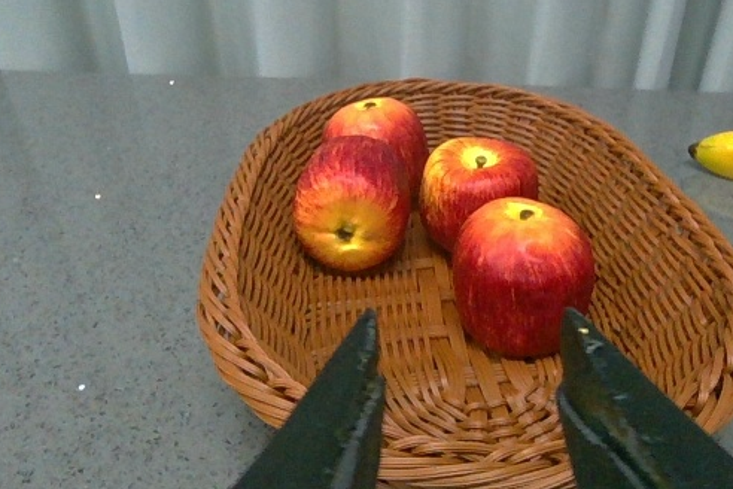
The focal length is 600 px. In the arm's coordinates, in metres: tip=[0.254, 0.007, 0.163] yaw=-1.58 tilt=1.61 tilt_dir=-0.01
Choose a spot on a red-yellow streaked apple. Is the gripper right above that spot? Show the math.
Red-yellow streaked apple: pixel (470, 170)
Spot straight below the gripper: below the picture
Error right in the picture: about 0.030 m
Error up in the picture: about 0.217 m
Picture right, in the arm's axes = (cos(yaw), sin(yaw)) = (cos(-1.58), sin(-1.58)) = (-0.009, -1.000)
Picture up, in the arm's axes = (-sin(yaw), cos(yaw)) = (1.000, -0.009)
Move = error right * picture right + error up * picture up = 0.030 * (-0.009, -1.000) + 0.217 * (1.000, -0.009) = (0.217, -0.032) m
Target = tip + move = (0.254, 0.007) + (0.217, -0.032) = (0.471, -0.025) m
Length of the move = sqrt(0.217^2 + (-0.032)^2) = 0.219 m
Lined up (within 0.02 m)? 0.219 >= 0.02, so no
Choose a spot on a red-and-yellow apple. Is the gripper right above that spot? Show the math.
Red-and-yellow apple: pixel (522, 258)
Spot straight below the gripper: below the picture
Error right in the picture: about 0.045 m
Error up in the picture: about 0.135 m
Picture right, in the arm's axes = (cos(yaw), sin(yaw)) = (cos(-1.58), sin(-1.58)) = (-0.009, -1.000)
Picture up, in the arm's axes = (-sin(yaw), cos(yaw)) = (1.000, -0.009)
Move = error right * picture right + error up * picture up = 0.045 * (-0.009, -1.000) + 0.135 * (1.000, -0.009) = (0.135, -0.046) m
Target = tip + move = (0.254, 0.007) + (0.135, -0.046) = (0.389, -0.039) m
Length of the move = sqrt(0.135^2 + (-0.046)^2) = 0.143 m
Lined up (within 0.02 m)? 0.143 >= 0.02, so no
